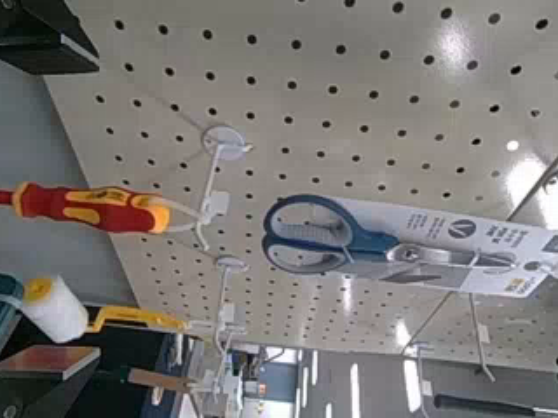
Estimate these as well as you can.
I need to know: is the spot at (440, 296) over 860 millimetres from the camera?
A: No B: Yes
A
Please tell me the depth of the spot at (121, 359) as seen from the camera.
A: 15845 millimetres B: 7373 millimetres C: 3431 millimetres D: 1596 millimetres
D
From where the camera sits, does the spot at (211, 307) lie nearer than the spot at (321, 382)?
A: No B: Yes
B
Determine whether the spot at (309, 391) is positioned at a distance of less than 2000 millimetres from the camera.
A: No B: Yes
A
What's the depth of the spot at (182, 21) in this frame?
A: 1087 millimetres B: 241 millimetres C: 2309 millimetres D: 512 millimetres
B
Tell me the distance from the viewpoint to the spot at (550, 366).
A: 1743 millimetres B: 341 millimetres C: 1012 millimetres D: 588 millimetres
D
